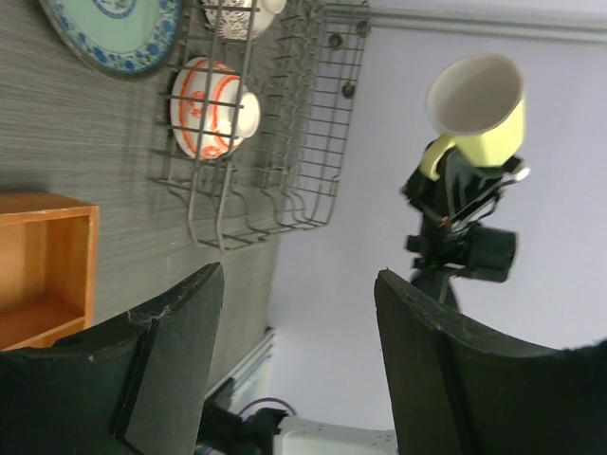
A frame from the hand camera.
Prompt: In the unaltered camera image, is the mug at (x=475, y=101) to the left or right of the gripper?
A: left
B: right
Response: B: right

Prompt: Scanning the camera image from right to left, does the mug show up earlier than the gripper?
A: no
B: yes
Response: B: yes

